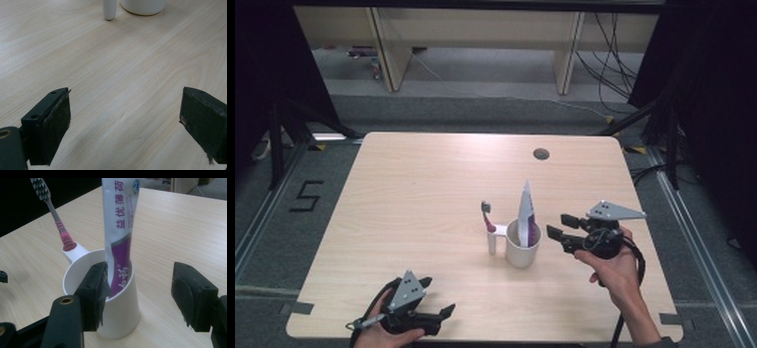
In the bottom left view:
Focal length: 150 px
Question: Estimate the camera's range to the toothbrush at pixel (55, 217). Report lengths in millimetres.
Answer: ~191 millimetres

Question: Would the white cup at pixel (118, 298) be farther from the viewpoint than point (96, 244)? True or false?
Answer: false

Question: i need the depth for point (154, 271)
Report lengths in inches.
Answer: ~10.7 inches

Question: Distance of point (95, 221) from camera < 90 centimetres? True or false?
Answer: true

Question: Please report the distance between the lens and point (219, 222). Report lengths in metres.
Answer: ~0.325 metres

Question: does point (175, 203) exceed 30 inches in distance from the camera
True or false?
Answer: false

